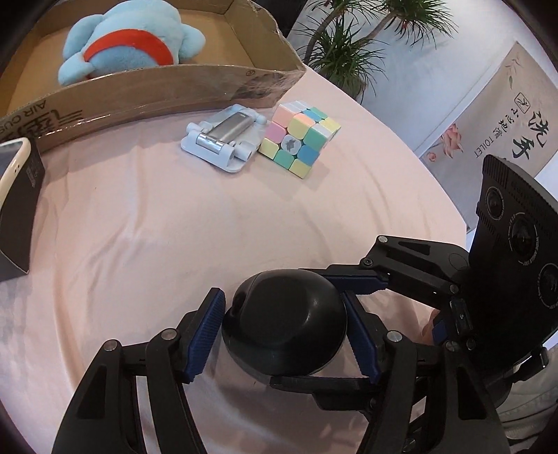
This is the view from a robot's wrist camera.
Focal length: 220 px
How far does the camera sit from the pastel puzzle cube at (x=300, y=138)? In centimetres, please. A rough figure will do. 18 cm
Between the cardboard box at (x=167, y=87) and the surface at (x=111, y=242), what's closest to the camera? the surface at (x=111, y=242)
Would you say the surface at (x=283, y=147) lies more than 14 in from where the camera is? no
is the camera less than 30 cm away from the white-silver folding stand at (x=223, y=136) yes
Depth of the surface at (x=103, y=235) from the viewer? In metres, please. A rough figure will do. 0.10 m
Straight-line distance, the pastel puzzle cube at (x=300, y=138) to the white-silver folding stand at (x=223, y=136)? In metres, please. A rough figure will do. 0.07 m
